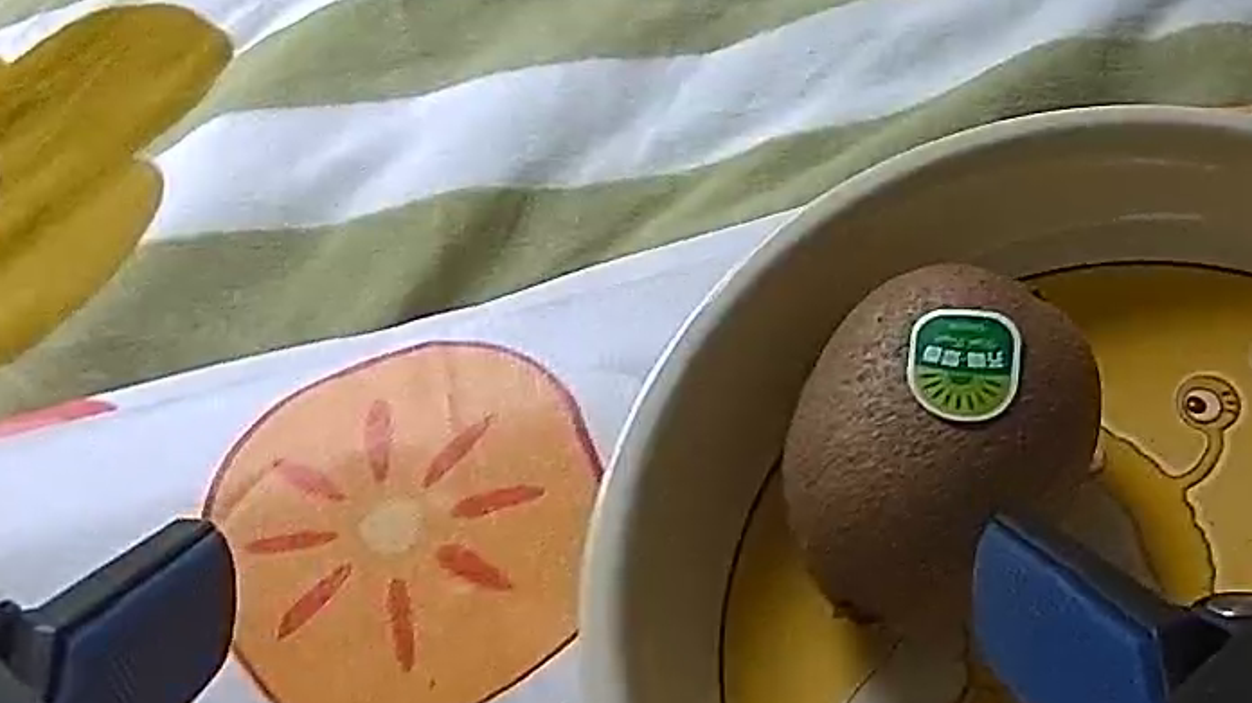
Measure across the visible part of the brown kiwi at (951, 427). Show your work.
Physical span: about 6.0 cm
Edge pixels: (825, 596), (1045, 303)
Span in the image = sqrt((1045 - 825)^2 + (596 - 303)^2) = 366 px
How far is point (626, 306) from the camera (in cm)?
28.1
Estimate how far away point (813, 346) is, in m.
0.240
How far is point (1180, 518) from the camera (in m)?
0.221
